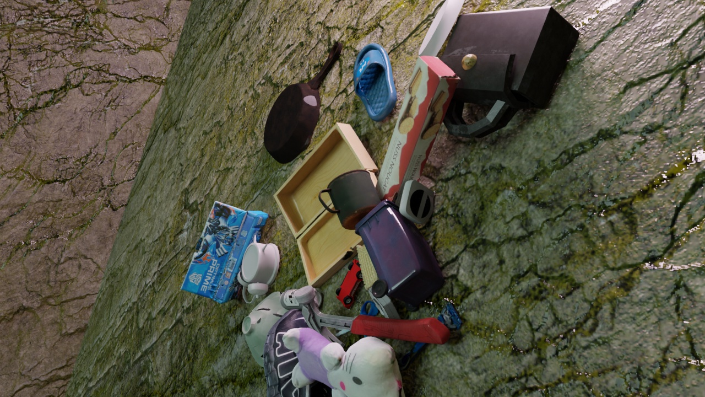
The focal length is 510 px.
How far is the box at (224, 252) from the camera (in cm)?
126.9
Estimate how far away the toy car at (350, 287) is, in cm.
95.7
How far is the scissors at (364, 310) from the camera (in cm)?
93.0
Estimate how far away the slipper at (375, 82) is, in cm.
108.1
